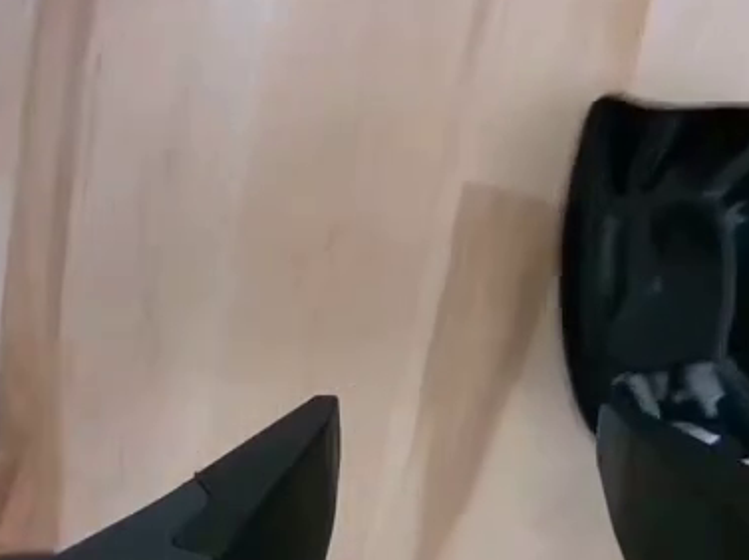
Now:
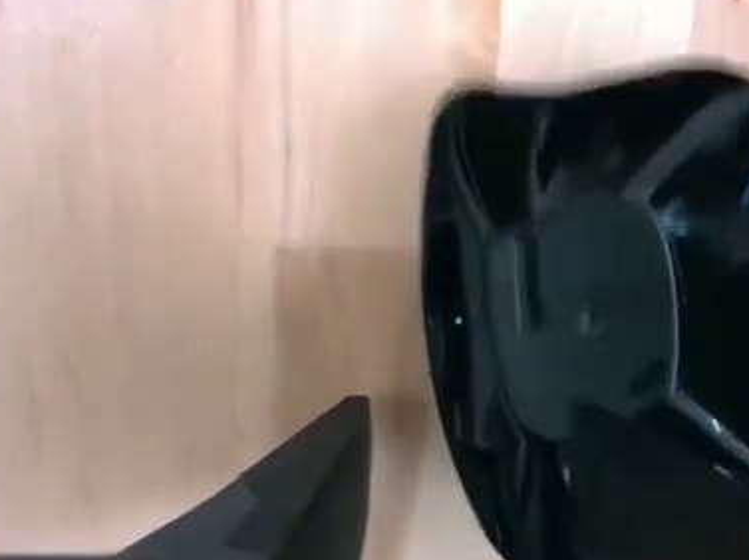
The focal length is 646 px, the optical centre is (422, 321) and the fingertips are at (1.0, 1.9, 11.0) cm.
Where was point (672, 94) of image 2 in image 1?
[743, 123]
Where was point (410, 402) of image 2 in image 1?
[531, 309]
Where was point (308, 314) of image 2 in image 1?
[476, 231]
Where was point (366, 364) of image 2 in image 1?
[507, 276]
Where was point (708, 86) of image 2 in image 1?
out of view
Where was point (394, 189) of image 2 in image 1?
[548, 159]
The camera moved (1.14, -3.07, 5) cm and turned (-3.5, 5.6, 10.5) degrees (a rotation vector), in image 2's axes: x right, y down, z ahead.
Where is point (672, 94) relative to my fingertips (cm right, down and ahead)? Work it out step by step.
In image 1: (743, 123)
Lens distortion: small
Corrected for the turn = (743, 123) rotated by (3.5, -5.6, -10.5) degrees = (631, 39)
Disparity in y = 39 − 94 = -55 px
Pixels from centre = 39 − 321 = -282 px
Depth = (focal length × move down − pixels from centre × move ahead) / disparity = (646 × (-3.07) − (-282) × 5) / (-55) = (-1983.22 − (-1410)) / (-55) = -573.22 / (-55) = 10.4 cm
Right of the camera = (x − centre x) × depth / focal length = (672 − 422) × 10.4 / 646 = 4.0 cm
Down from the camera = (y − centre y) × depth / focal length = (94 − 321) × 10.4 / 646 = -3.7 cm
Offset = (right, down, depth) − fingertips = (4.0, -3.7, 10.4) − (1.0, 1.9, 11.0) = (3.0, -5.6, -0.6) cm
Would the fingertips close on that exact spot? no
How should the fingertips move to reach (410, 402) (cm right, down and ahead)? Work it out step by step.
In image 1: (531, 309)
Lens distortion: small
Corrected for the turn = (531, 309) rotated by (3.5, -5.6, -10.5) degrees = (460, 256)
Disparity in y = 256 − 402 = -146 px
Pixels from centre = 256 − 321 = -65 px
Depth = (focal length × move down − pixels from centre × move ahead) / disparity = (646 × (-3.07) − (-65) × 5) / (-146) = (-1983.22 − (-325)) / (-146) = -1658.22 / (-146) = 11.4 cm
Right of the camera = (x − centre x) × depth / focal length = (410 − 422) × 11.4 / 646 = -0.2 cm
Down from the camera = (y − centre y) × depth / focal length = (402 − 321) × 11.4 / 646 = 1.4 cm
Offset = (right, down, depth) − fingertips = (-0.2, 1.4, 11.4) − (1.0, 1.9, 11.0) = (-1.2, -0.5, 0.4) cm
Would the fingertips close on that exact spot? maybe
